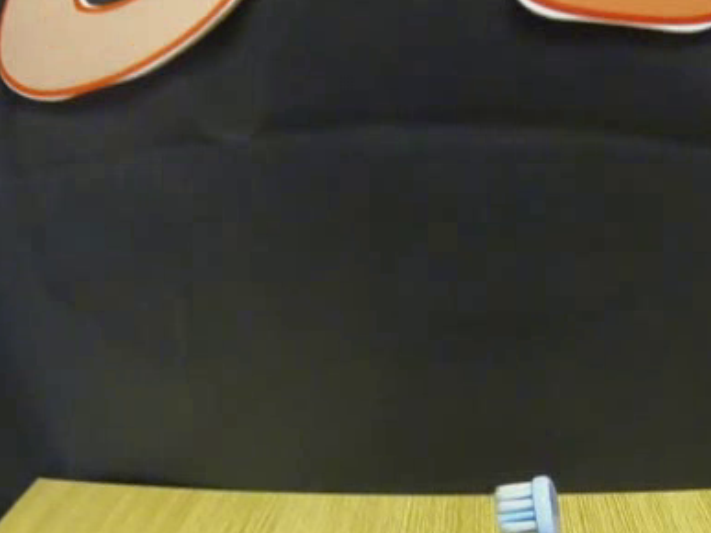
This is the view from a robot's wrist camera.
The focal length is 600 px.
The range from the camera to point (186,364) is 40.1 centimetres.
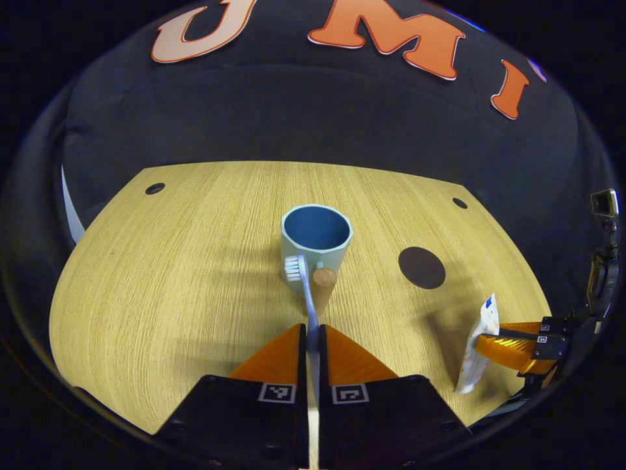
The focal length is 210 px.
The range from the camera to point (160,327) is 18.0 centimetres.
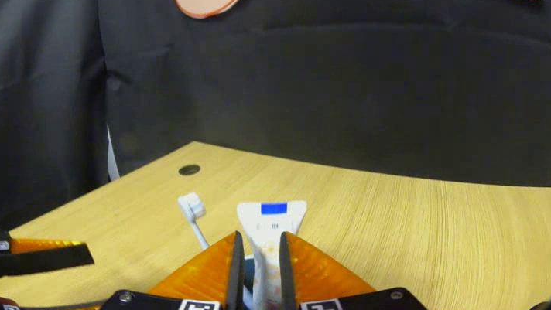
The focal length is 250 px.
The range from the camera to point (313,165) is 49.2 centimetres.
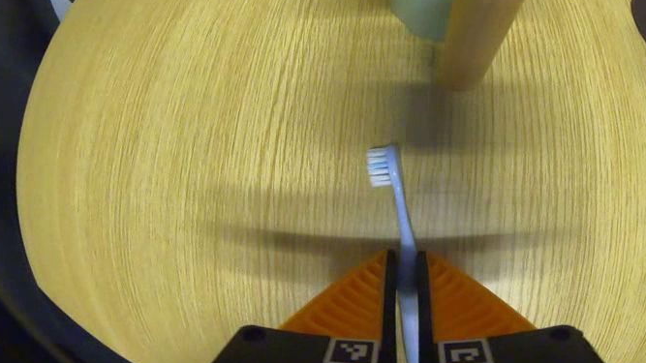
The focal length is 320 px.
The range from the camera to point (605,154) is 12.4 centimetres.
